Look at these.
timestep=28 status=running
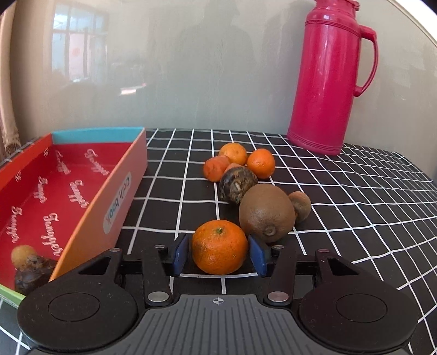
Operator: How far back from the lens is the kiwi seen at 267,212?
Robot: 155 mm
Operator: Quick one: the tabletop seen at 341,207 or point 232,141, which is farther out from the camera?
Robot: point 232,141
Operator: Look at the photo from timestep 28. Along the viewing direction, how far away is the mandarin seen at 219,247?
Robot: 124 mm
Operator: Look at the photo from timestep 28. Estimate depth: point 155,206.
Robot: 207 mm
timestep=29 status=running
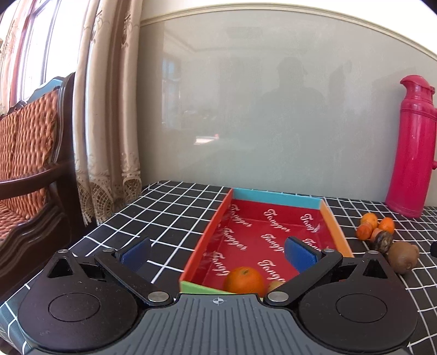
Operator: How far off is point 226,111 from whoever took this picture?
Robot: 527 mm
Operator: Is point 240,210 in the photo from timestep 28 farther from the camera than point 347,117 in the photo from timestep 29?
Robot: no
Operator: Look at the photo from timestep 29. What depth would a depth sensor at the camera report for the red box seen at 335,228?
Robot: 244 mm
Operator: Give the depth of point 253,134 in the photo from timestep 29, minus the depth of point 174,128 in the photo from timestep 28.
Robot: 111 mm
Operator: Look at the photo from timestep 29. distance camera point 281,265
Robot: 247 mm
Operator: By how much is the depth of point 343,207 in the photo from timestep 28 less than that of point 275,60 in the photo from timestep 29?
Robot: 220 mm
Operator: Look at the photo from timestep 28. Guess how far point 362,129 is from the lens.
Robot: 473 mm
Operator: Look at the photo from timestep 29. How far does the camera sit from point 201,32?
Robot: 464 mm
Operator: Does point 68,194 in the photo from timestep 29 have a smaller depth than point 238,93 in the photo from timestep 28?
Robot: no
